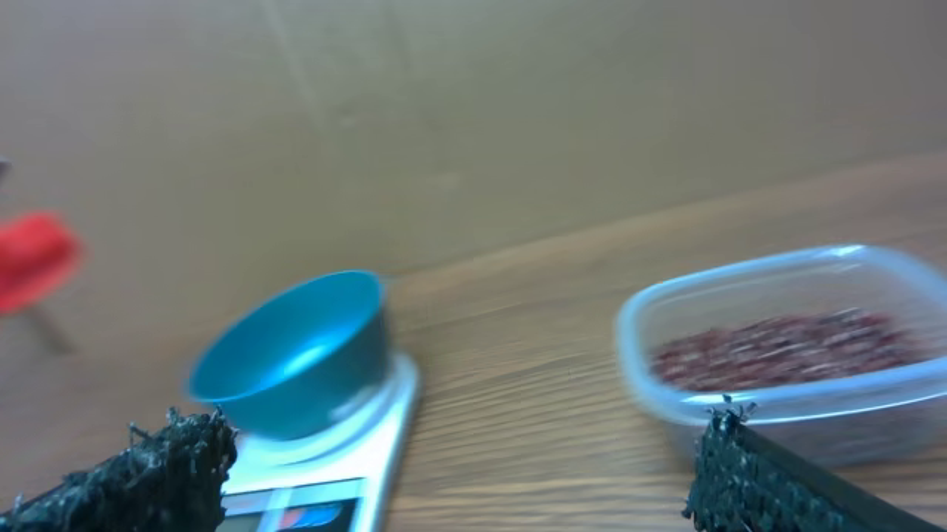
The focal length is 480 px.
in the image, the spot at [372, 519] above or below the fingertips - below
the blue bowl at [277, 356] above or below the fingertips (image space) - above
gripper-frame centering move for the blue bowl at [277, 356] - left by 18 cm / down by 20 cm
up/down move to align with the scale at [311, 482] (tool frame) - down by 21 cm
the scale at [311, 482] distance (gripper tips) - 30 cm
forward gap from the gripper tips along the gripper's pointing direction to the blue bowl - 30 cm
